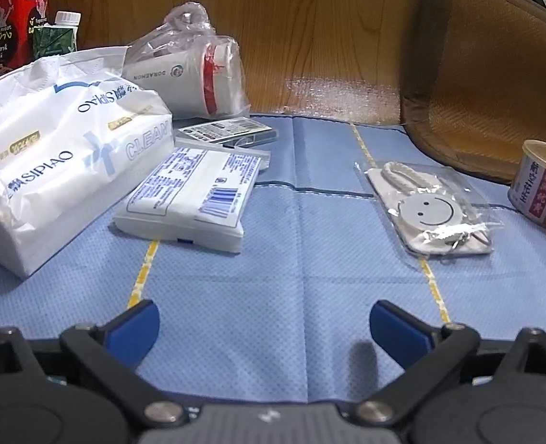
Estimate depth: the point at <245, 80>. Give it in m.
Looks like 0.416 m.
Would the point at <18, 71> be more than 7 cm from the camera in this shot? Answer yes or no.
Yes.
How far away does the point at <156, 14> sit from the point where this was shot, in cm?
The camera is 37.2 cm from the point at <156, 14>.
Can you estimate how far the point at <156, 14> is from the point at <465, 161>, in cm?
~39.4 cm
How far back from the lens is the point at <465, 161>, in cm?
Approximately 32.3 cm.
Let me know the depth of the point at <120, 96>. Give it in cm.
The point at <120, 96> sits about 22.4 cm away.
